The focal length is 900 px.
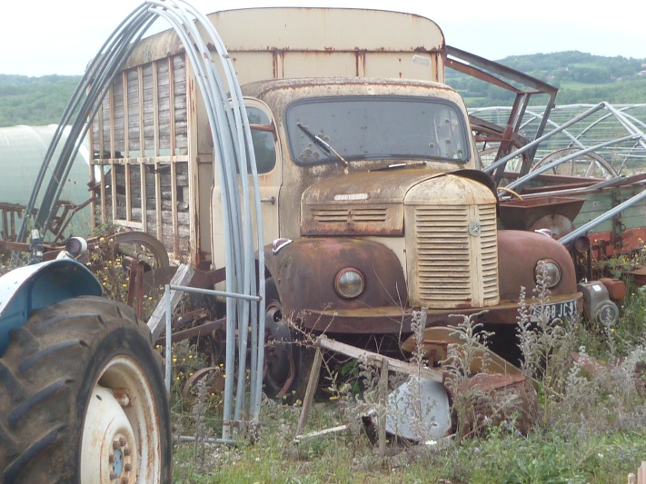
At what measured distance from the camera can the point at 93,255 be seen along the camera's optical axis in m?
7.92

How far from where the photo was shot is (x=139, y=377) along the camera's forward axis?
3.72 m

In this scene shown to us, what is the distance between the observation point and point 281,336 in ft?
21.9

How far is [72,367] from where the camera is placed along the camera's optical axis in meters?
3.16

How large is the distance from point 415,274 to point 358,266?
1.38ft

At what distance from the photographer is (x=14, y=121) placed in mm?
37002

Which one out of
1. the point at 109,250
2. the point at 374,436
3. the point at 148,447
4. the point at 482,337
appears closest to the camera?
the point at 148,447

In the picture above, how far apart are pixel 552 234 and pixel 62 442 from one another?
21.7 ft

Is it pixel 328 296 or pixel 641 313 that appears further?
pixel 641 313

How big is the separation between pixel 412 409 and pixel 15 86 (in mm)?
47961

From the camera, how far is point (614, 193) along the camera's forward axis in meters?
9.70

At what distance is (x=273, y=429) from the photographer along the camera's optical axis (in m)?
5.82

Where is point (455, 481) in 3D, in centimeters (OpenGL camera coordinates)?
(72, -130, -486)

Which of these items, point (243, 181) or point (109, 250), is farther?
point (109, 250)

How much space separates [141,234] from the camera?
8260 millimetres

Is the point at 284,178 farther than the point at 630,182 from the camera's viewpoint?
No

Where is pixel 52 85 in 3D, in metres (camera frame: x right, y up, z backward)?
(-14.81, 8.55, -49.35)

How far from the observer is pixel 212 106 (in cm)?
694

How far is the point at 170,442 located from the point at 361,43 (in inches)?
222

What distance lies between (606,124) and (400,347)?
3186 cm

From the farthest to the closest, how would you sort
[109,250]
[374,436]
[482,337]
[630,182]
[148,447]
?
1. [630,182]
2. [109,250]
3. [482,337]
4. [374,436]
5. [148,447]

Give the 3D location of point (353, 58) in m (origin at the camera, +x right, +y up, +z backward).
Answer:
(0.30, 1.79, -8.75)

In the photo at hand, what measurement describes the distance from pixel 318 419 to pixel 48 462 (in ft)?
10.7
